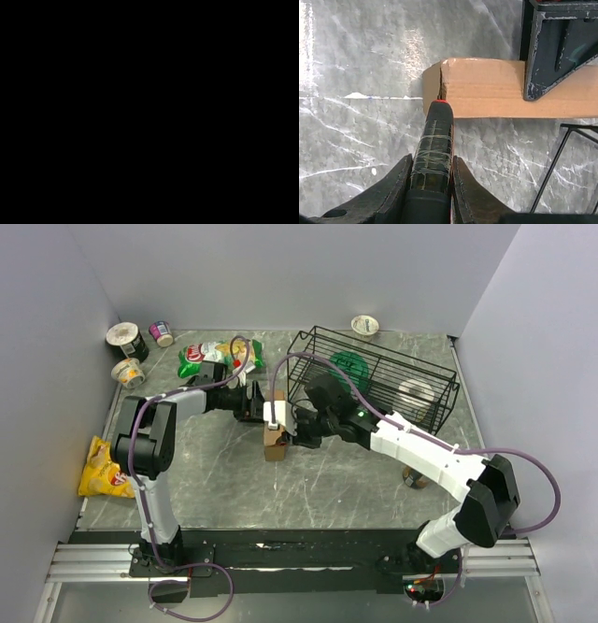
Q1. Which lies at the greater depth: point (541, 202) or the black-and-red cutter located at (435, 138)?
A1. point (541, 202)

Q2. So is point (578, 80) further from the camera than 40 centimetres, would you say? True or false?
A2. false

Q3. From this vantage point, how far off is point (527, 187) in cm?
A3. 36.4 centimetres

